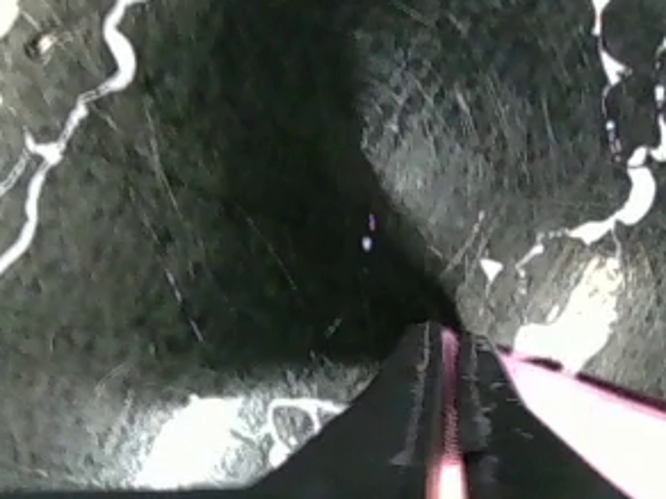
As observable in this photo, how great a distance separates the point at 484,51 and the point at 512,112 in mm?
11

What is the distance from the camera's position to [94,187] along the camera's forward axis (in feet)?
0.44

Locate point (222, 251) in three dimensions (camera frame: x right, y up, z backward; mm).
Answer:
(-17, 0, -140)

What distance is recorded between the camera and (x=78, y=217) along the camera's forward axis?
135 mm

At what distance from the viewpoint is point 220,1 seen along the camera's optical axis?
4.99 inches

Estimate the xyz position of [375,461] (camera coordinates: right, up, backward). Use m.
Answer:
(0.004, -0.022, -0.092)

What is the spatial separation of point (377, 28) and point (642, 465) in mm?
100

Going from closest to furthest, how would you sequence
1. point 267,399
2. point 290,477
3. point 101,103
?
point 290,477 < point 101,103 < point 267,399

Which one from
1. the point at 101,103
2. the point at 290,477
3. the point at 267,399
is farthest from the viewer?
the point at 267,399

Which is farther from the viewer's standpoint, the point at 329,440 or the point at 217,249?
the point at 217,249

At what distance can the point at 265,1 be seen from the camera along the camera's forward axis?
0.419 ft

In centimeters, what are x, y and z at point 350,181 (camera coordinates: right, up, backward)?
(0.3, 1.1, -13.9)

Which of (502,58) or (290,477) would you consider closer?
(290,477)

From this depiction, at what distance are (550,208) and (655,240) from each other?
0.073 feet

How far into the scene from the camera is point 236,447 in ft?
0.50

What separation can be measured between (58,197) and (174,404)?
0.04 metres

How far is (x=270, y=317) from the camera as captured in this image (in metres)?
0.15

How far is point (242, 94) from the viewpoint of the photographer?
132 millimetres

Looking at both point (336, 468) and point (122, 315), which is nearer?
point (336, 468)

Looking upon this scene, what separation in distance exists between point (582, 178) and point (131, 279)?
74 millimetres

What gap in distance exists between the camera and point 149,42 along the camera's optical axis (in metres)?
0.13

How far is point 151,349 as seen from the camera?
0.14 metres
